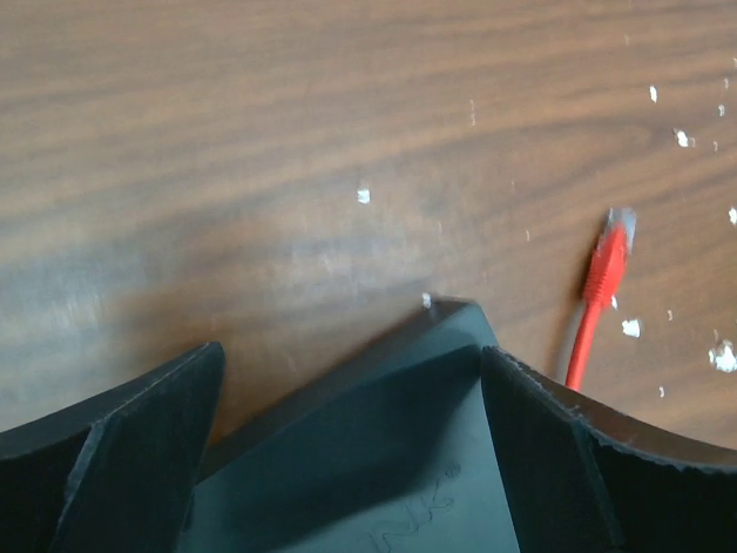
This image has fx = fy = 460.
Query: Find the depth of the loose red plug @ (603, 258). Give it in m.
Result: 0.191 m.
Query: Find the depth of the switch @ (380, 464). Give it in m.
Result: 0.141 m.
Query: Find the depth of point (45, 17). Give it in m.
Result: 0.137 m.
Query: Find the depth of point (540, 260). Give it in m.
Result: 0.189 m.
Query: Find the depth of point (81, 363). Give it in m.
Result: 0.140 m.
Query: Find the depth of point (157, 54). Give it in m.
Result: 0.146 m.
